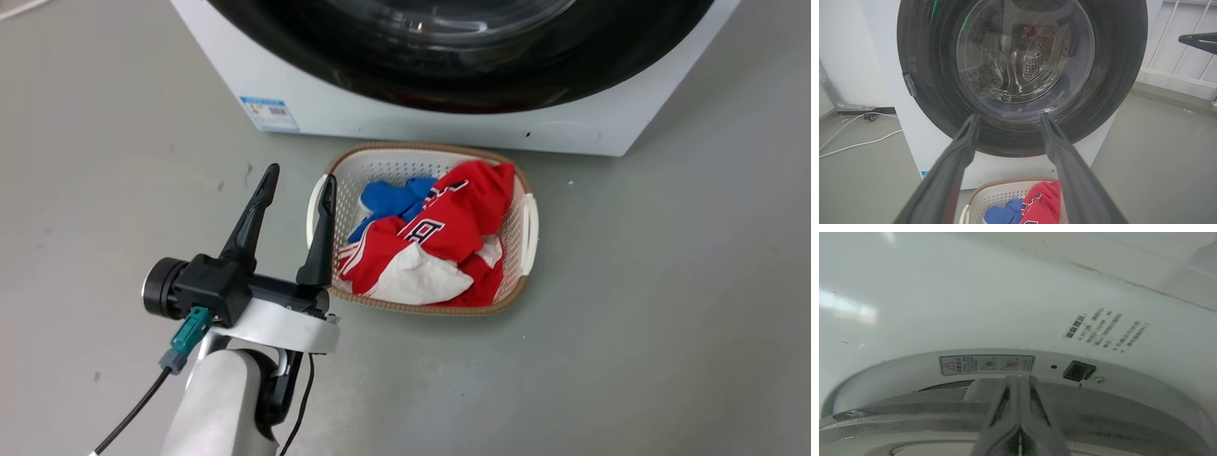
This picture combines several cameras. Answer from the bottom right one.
1. Tell me: pixel (1050, 356) or pixel (1098, 265), which is nearer the camera? Reply in plain English.
Closer: pixel (1098, 265)
2. Estimate how far from the lens pixel (1083, 309) is. Reply in plain English.
Roughly 17.5 centimeters.
3. How much farther away does pixel (1155, 378) sit than pixel (844, 286)? Reply in plain English.
4.7 centimeters, approximately.
4. Pixel (1117, 279): more than 10 centimeters from the lens or not? True or false?
true
